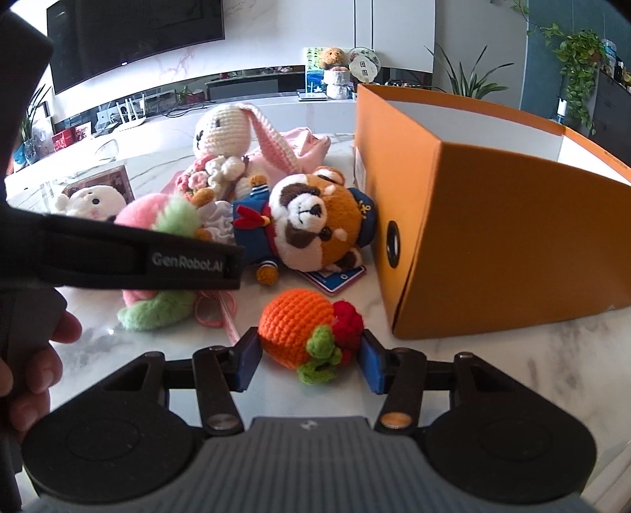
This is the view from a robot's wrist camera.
1. What's the distance to the orange crochet fruit at (296, 320) from the camera position? A rough figure will do. Spell it out.
Five inches.
2. Looking at this photo, what's the depth of the spot at (107, 97)? A rough figure will do. Spell it out.
Fifty-three inches.
3. What is the distance between the camera and the spot at (318, 69)? A rough figure will do. Spell it out.
Fifty-five inches.
